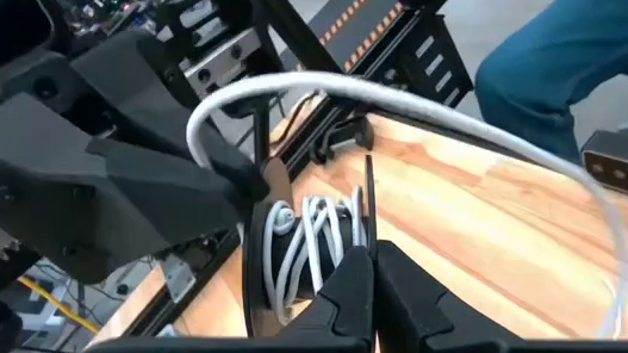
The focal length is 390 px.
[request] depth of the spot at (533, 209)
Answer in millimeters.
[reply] 376
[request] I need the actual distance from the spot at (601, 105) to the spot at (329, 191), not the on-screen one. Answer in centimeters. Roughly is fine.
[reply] 109
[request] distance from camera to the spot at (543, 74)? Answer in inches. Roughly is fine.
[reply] 22
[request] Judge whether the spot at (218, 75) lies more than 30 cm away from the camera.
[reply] Nope.
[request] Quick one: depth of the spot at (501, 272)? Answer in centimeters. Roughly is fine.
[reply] 36
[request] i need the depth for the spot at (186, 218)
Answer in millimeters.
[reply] 102
